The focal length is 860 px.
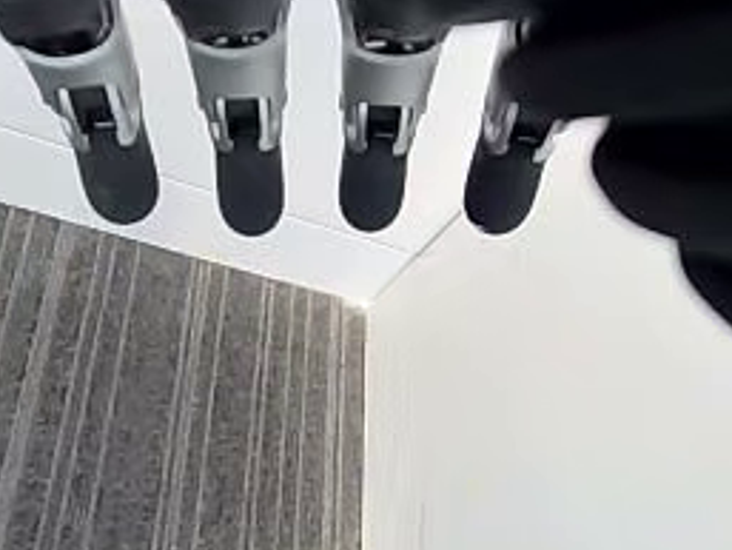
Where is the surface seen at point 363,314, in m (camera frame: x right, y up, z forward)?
(-0.005, -0.034, 0.764)

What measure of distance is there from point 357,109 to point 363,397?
56.9 cm

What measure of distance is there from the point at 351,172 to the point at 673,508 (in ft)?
1.001

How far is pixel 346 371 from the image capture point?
0.723 metres

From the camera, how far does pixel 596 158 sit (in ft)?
0.272

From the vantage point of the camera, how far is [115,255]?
2.235ft

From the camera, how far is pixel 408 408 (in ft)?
2.232

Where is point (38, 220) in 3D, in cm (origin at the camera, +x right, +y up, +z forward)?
(-25.7, 4.3, 66.6)

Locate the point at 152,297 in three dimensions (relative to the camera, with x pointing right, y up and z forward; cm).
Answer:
(-17.0, -1.7, 67.8)

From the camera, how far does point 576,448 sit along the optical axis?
0.487m

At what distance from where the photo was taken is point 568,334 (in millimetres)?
517

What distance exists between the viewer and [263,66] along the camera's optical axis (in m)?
0.145

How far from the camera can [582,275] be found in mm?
516

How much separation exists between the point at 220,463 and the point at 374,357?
16.1cm

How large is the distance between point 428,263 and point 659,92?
0.634 metres

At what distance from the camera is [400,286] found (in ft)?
2.427

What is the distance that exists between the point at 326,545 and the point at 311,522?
0.063 feet
